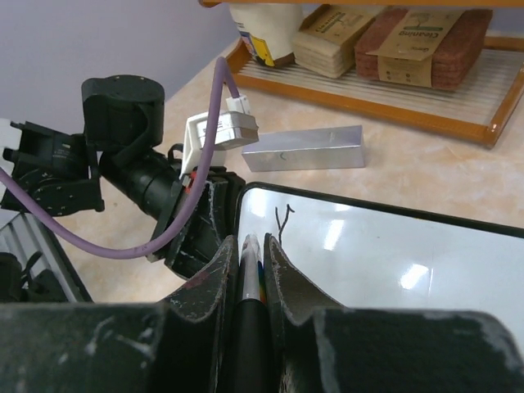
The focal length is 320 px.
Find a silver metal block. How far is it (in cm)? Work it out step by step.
Location: (324, 147)
Edge pixels: (242, 153), (363, 146)
Size in the image = √((363 - 242)² + (153 - 146)²) = 121 px
Actual size ≈ 16.7 cm
Distance from the camera = focal length · actual size / size in the image = 320 · 16.7 / 121 = 44.2 cm
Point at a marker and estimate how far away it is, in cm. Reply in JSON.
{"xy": [248, 370], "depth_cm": 6.9}
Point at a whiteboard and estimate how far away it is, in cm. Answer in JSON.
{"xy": [372, 258], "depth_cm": 23.2}
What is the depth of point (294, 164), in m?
0.458
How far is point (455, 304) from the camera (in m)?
0.205
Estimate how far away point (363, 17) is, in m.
0.498
